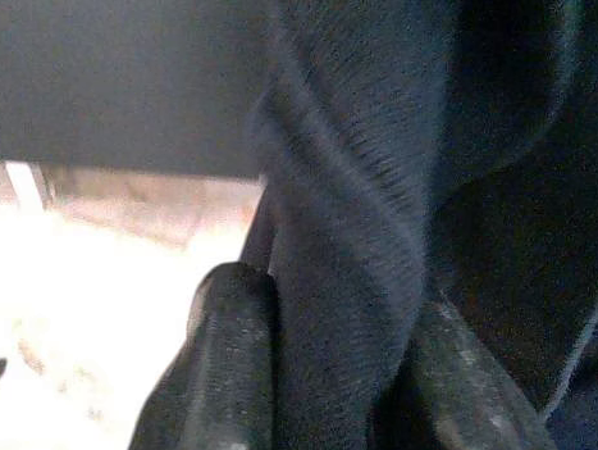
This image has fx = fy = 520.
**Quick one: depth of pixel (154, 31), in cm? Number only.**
54

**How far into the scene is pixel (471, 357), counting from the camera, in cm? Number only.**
6

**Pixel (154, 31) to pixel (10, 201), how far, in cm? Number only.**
52

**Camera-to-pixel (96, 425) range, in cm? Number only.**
71

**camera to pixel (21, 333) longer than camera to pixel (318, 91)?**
yes

